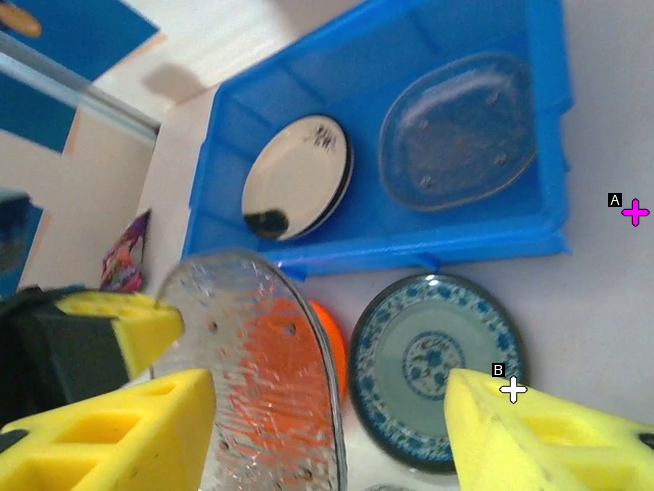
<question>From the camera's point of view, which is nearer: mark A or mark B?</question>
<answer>Mark B.</answer>
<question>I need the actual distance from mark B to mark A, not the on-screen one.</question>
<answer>265 millimetres.</answer>
